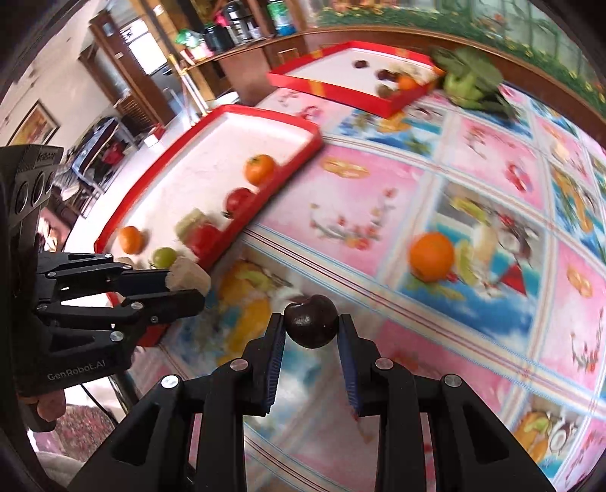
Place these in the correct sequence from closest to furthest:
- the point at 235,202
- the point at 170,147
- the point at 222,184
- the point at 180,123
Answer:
the point at 235,202 < the point at 222,184 < the point at 170,147 < the point at 180,123

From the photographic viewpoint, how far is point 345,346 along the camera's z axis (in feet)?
0.308

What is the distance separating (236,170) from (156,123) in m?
3.731

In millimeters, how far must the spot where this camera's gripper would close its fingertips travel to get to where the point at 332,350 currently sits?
40

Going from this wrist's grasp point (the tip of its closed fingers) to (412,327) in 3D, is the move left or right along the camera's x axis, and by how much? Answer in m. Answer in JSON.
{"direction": "right", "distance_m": 0.072}

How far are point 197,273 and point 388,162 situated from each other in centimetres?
20.3

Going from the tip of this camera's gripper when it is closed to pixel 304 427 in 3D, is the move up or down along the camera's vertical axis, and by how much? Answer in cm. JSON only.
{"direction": "down", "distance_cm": 8.1}

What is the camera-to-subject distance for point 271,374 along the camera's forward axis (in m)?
0.077

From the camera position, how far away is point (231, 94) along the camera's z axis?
4.798ft

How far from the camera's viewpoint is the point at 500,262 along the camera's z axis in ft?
0.480

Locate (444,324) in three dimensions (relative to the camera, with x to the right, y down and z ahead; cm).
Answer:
(9.6, 4.6, 14.3)

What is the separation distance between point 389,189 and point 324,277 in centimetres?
10.3

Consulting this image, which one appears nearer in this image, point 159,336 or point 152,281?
point 152,281

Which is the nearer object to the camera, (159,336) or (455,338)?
(455,338)

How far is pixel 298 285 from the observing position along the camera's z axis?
0.602 ft

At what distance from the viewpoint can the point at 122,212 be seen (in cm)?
25.4

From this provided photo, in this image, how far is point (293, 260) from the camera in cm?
19.4

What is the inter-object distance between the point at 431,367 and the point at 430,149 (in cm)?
21.7

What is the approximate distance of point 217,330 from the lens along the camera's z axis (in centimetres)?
18.3

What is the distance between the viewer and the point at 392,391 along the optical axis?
0.206ft

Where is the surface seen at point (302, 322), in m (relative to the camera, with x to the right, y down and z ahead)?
(-0.003, 0.030, 0.111)

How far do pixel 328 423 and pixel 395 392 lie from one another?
0.101 m

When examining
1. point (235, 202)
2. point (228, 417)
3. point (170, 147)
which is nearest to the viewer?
point (228, 417)

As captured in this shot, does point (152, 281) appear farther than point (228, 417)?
Yes

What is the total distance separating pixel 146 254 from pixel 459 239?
1.079 ft

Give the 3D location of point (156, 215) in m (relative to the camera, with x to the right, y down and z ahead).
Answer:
(-0.201, -0.059, 0.254)

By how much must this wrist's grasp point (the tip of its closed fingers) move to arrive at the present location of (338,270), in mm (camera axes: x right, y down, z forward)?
(21, -29, 52)
